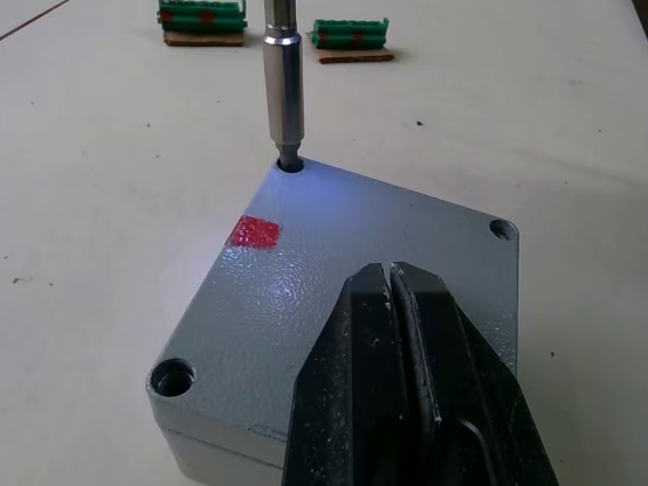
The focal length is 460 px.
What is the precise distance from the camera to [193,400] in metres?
0.09

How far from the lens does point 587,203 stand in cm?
22.4

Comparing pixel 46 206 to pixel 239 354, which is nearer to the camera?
pixel 239 354

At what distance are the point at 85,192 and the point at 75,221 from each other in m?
0.01

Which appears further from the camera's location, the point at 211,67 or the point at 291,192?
the point at 211,67

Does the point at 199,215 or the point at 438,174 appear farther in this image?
the point at 438,174

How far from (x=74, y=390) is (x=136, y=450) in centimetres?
2.6

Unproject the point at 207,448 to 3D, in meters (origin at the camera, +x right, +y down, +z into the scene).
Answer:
(-0.025, 0.045, 0.101)

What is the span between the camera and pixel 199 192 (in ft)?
0.63

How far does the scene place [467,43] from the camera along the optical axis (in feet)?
1.02

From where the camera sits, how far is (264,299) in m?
0.10

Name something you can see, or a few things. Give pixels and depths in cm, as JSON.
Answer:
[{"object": "lid", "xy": [354, 226], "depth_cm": 11.9}]

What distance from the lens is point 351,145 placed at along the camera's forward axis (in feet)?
0.74

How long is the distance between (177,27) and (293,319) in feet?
0.72

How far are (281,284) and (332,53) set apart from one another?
0.20 metres

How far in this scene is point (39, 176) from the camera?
0.19 metres

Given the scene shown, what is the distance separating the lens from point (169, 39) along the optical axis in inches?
10.02

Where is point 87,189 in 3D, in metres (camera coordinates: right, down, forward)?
(-0.093, -0.021, 0.185)
